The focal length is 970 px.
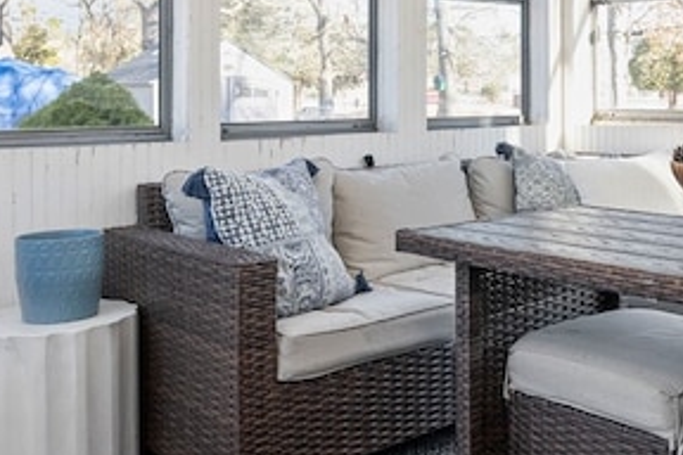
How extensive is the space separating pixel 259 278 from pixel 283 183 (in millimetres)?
671

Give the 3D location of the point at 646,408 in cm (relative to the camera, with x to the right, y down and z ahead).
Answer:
(68, 40, 211)

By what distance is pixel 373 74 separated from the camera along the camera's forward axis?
13.5 feet

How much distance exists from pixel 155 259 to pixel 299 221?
0.43m

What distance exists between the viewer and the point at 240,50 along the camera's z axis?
12.1ft

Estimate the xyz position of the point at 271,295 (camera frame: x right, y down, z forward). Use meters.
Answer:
(-0.18, 0.18, 2.63)

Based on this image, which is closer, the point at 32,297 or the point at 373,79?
the point at 32,297

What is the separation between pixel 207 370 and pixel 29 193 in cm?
88

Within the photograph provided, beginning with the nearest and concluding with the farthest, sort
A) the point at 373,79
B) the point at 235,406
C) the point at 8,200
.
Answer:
the point at 235,406 < the point at 8,200 < the point at 373,79

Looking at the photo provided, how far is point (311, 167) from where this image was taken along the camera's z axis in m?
3.43

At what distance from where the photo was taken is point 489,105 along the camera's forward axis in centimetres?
455

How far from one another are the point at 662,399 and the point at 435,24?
2572 millimetres

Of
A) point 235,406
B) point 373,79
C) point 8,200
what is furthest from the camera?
point 373,79

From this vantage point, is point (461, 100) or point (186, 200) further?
point (461, 100)

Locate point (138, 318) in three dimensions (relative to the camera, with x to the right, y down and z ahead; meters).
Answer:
(-0.59, 0.27, 3.01)

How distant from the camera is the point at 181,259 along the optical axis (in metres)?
2.78

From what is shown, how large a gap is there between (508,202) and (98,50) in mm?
1655

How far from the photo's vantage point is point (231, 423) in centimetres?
263

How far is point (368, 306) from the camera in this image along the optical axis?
299 centimetres

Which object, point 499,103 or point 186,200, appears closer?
point 186,200

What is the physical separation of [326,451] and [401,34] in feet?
6.25

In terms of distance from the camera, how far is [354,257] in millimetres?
3502

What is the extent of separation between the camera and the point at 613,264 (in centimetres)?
205
